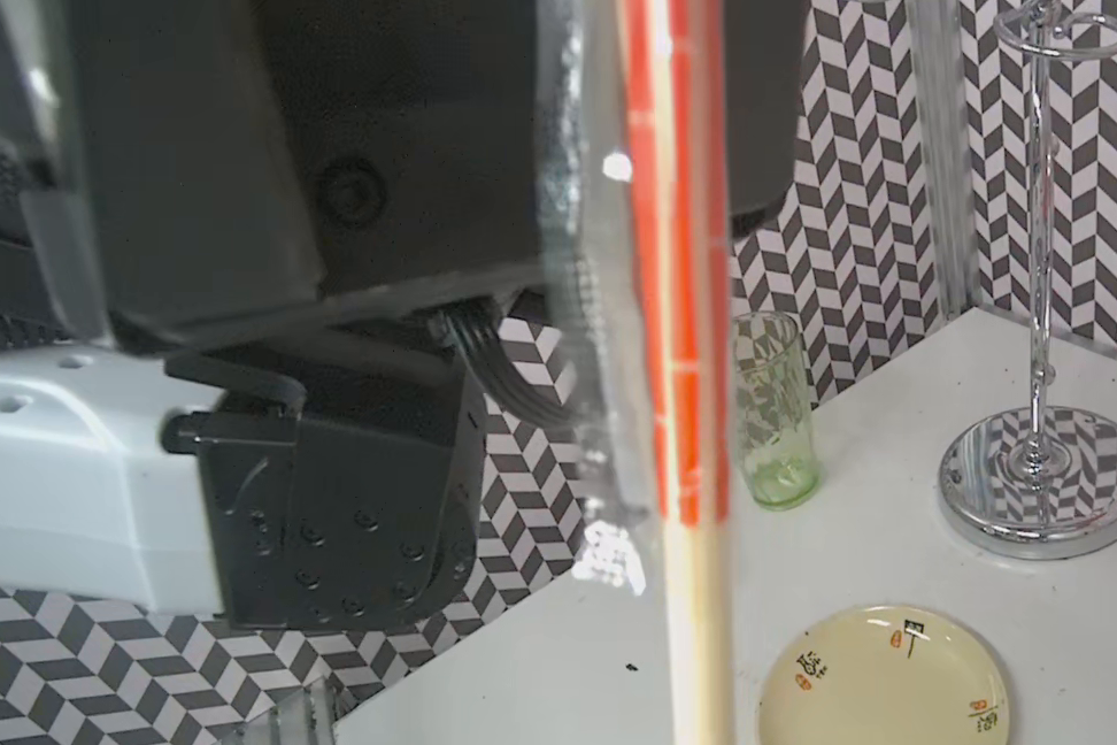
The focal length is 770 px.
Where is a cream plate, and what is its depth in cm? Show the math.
Pixel: (881, 714)
Endpoints: (757, 720), (1007, 720)
Span in pixels = 1007 - 757 = 250 px
Real span ≈ 14.8 cm
Distance = focal length × real span / span in pixels = 770 × 14.8 / 250 = 45.6 cm
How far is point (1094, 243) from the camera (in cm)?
64.0
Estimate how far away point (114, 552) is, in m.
0.19
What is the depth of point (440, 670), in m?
0.62
